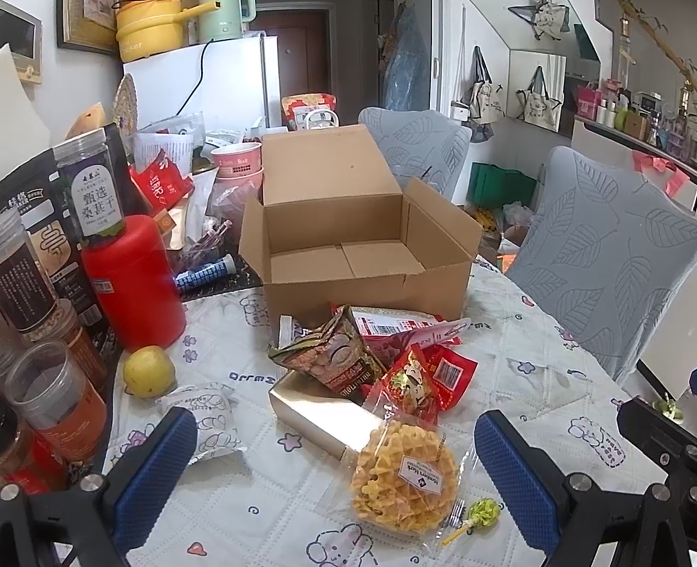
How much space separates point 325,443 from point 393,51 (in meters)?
2.47

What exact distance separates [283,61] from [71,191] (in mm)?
3872

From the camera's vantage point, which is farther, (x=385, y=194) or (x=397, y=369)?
(x=385, y=194)

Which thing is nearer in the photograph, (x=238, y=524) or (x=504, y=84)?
(x=238, y=524)

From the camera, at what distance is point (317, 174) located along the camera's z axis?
0.56 meters

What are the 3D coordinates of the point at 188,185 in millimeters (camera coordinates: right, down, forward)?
(-271, -174, 517)

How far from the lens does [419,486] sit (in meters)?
0.20

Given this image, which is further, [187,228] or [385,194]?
[385,194]

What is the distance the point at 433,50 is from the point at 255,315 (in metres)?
2.01

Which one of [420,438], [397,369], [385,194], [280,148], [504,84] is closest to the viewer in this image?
[420,438]

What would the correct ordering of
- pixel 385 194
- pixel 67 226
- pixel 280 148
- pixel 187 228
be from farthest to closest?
pixel 280 148 → pixel 385 194 → pixel 187 228 → pixel 67 226

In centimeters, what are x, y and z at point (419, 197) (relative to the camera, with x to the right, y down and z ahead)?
(10.9, -13.3, 50.0)

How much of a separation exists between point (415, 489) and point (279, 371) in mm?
189

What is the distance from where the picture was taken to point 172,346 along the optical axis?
1.214 ft

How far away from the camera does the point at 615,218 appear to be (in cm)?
55.9

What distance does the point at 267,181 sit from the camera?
0.55m

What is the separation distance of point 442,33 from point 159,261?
206.9cm

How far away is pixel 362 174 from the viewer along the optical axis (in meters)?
0.57

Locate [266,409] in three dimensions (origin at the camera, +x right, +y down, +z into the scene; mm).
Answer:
(-79, 121, 301)

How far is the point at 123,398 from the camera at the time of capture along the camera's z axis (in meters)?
0.30

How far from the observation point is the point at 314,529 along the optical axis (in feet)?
0.68

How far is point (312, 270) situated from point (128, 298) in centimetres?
26.8

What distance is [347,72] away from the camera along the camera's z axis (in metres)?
3.08
